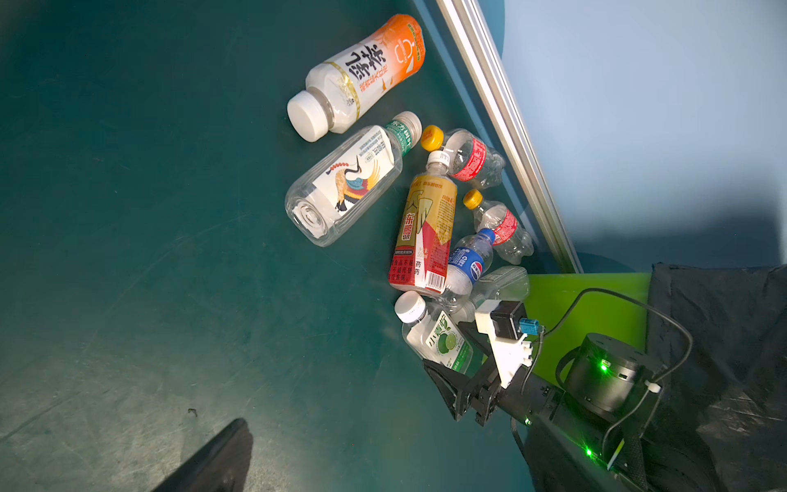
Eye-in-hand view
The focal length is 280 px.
Q1. To grab the blue-label bottle at pixel column 468, row 263, should the gripper head right or left in the camera's view?
(A) right
(B) left
A1. (A)

Q2. Choose true or false: in the wrist camera view, the gripper is to the left of the red-and-yellow label bottle at pixel column 425, row 230.
(A) true
(B) false
A2. (A)

